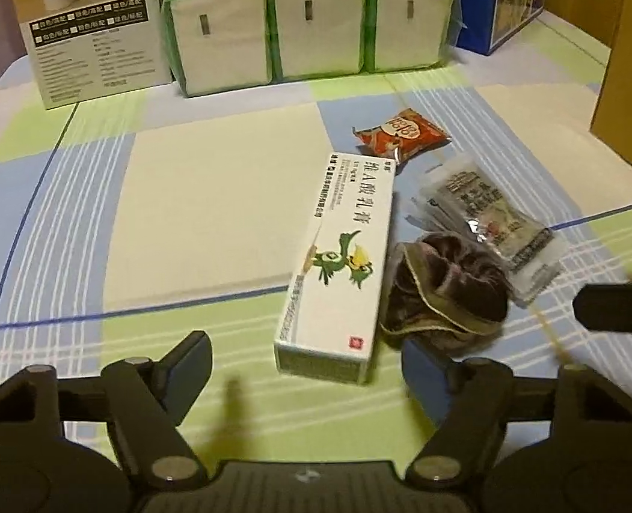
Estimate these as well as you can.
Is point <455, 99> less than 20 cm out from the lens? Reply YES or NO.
NO

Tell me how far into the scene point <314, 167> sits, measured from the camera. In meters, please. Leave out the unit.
0.29

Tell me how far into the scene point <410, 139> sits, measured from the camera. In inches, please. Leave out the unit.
11

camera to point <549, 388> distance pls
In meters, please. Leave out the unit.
0.09

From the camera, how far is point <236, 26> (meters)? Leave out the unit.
0.32

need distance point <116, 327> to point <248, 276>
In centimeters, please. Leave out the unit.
7

